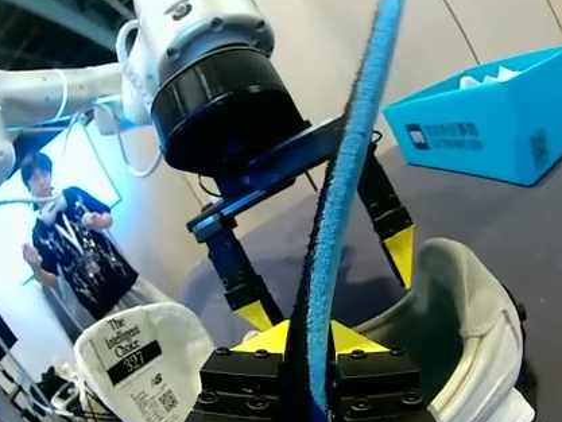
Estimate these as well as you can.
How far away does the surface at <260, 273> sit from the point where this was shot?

Approx. 52 cm.

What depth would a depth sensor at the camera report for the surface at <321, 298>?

Approx. 8 cm.

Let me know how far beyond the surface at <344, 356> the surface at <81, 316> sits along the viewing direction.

Approx. 129 cm.

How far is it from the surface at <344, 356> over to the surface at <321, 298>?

Approx. 2 cm.

